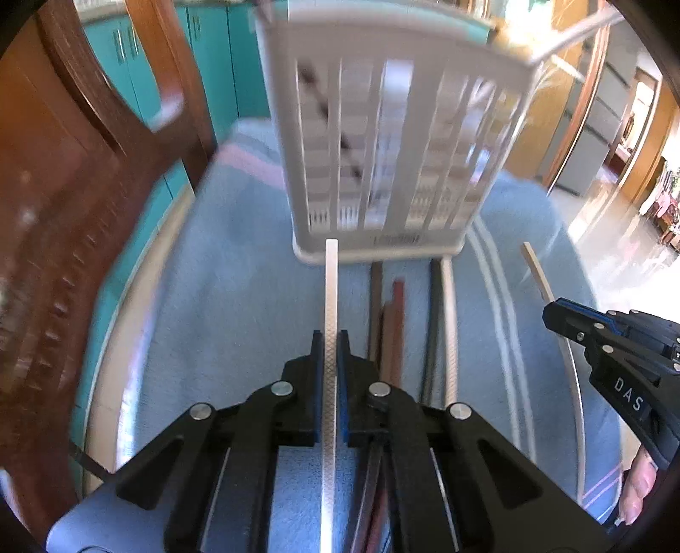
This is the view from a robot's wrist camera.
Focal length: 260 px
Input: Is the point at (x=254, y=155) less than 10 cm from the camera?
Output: no
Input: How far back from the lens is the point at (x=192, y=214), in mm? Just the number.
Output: 169
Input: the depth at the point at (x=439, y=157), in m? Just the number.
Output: 0.128
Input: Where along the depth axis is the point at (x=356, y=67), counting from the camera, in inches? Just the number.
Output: 3.4
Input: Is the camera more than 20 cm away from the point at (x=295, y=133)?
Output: no
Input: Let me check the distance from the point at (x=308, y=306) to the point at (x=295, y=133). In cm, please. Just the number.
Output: 9.9
